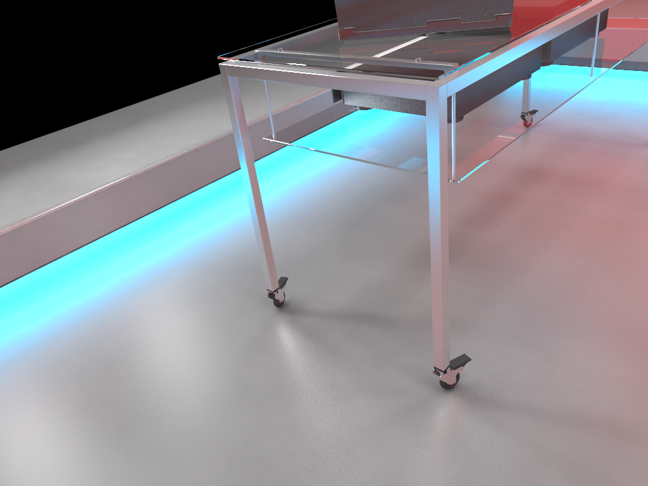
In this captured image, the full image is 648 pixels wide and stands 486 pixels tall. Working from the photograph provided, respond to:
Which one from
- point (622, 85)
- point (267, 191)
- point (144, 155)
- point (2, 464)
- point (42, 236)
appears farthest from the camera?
point (622, 85)

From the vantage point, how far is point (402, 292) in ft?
5.10

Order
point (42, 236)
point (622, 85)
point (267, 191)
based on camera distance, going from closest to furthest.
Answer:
1. point (42, 236)
2. point (267, 191)
3. point (622, 85)

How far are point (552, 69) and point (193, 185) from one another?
1.26 meters

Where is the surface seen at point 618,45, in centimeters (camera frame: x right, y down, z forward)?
(88, -59, 167)

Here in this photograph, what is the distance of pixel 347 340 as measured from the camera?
1413mm

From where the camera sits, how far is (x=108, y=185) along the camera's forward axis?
5.98ft

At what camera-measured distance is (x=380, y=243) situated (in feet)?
5.88

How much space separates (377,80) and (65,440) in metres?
1.01

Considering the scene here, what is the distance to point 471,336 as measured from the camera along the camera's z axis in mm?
1367

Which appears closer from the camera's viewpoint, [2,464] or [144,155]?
[2,464]

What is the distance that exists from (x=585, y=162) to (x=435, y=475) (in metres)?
1.51

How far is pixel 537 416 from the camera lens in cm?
114

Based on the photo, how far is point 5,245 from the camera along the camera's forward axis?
1635mm

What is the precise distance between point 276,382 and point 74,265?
98 cm

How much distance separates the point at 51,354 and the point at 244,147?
0.78 m

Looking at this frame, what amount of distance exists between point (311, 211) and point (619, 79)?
75.6 inches

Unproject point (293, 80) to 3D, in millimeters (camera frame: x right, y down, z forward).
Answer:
(-59, -314, 1082)

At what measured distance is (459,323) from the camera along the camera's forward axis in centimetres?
142

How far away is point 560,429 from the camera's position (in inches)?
43.6

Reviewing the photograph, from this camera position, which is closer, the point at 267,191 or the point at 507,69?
the point at 507,69

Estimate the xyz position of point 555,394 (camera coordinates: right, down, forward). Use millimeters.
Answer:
(489, 319, 1183)

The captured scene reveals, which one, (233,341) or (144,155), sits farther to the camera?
(144,155)
